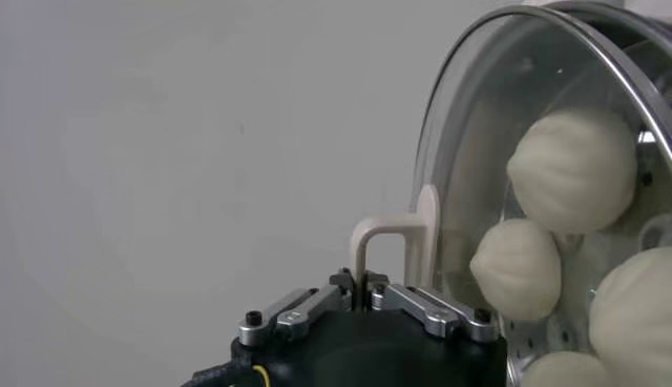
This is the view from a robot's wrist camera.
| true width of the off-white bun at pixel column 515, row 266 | 61 millimeters |
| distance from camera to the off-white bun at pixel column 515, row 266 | 248 millimeters |
